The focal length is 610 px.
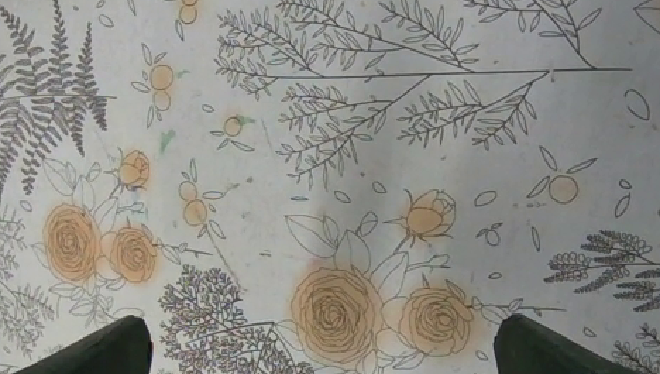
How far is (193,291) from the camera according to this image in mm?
270

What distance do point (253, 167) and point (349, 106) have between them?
0.049 m

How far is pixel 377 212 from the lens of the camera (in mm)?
231

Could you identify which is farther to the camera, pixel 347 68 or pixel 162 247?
pixel 162 247

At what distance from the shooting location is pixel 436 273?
222 mm

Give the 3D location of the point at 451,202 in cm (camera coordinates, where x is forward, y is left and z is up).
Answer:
(21.9, -4.3, -0.6)

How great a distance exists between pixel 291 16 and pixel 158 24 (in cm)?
6.6

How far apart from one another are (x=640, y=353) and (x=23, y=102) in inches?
11.70

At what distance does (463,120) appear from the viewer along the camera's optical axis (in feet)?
0.709

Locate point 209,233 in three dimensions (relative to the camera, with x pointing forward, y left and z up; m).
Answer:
(0.265, 0.053, -0.021)

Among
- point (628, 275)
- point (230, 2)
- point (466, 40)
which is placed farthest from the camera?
point (230, 2)

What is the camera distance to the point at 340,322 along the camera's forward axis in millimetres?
239

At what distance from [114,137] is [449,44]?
0.521ft

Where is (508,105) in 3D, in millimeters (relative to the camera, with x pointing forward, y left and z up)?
(210, -60, 27)

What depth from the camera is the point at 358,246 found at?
0.235m

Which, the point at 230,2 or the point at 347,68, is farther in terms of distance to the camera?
the point at 230,2

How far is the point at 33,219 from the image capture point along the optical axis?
0.313 m

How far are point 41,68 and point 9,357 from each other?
158 mm

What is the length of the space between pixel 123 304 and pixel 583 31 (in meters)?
0.227

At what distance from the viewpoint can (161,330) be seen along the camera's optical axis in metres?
0.279

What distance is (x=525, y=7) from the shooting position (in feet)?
0.678

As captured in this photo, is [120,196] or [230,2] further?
[120,196]

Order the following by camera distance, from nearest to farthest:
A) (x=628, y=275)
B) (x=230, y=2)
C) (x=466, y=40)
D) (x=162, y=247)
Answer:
(x=628, y=275)
(x=466, y=40)
(x=230, y=2)
(x=162, y=247)
